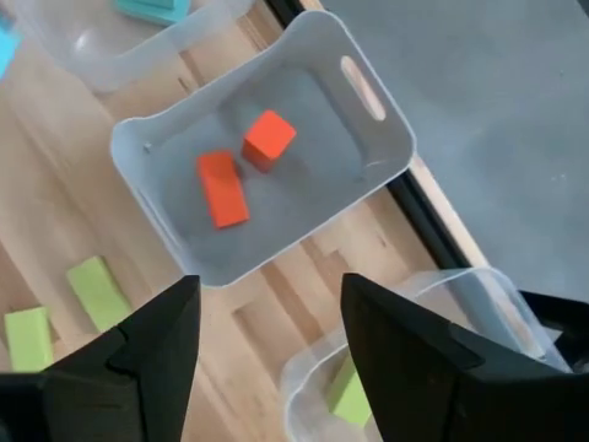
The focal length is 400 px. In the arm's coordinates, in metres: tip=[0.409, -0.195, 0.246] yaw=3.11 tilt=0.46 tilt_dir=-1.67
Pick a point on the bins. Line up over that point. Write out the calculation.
Bins: pixel (260, 184)
Spot straight below the gripper: (245, 271)
Error right in the image ≈ 0.018 m
Error up in the image ≈ 0.078 m
Image right, in the arm's axes = (cos(yaw), sin(yaw)) = (cos(3.11), sin(3.11)) = (-1.000, 0.032)
Image up, in the arm's axes = (-sin(yaw), cos(yaw)) = (-0.032, -1.000)
Move = error right * image right + error up * image up = 0.018 * (-1.000, 0.032) + 0.078 * (-0.032, -1.000) = (-0.020, -0.077) m
New position = tip + move = (0.409, -0.195) + (-0.020, -0.077) = (0.389, -0.272) m
Distance to move = sqrt((-0.020)^2 + (-0.077)^2) = 0.080 m
Lined up to begin with (within 0.02 m)? 0.080 >= 0.02, so no
